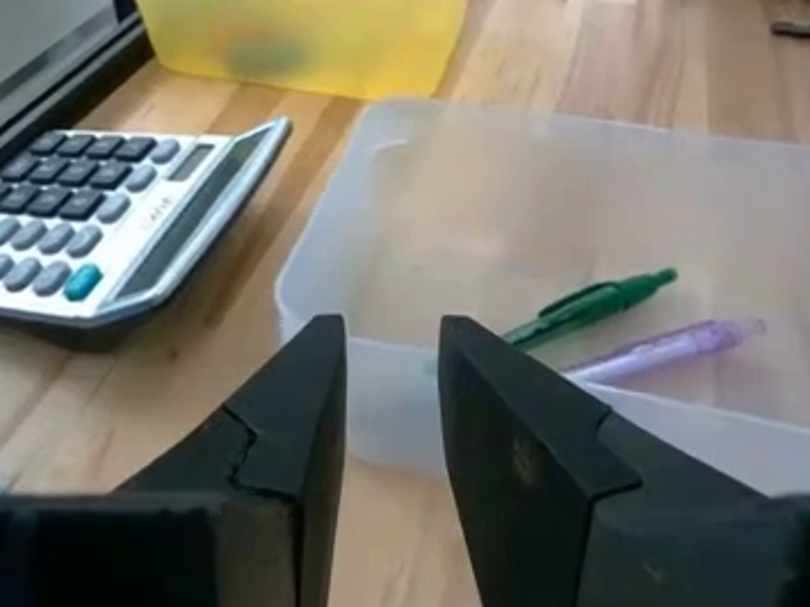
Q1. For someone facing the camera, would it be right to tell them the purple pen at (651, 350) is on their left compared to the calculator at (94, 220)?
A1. Yes

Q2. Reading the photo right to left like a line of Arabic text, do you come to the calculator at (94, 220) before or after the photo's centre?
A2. After

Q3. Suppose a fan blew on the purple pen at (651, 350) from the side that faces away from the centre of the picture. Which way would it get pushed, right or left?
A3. Left

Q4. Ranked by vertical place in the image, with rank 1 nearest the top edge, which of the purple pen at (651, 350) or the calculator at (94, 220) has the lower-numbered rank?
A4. The calculator

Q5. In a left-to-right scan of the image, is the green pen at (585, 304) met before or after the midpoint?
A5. After

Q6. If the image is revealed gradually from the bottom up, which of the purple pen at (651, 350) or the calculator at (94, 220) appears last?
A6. The calculator

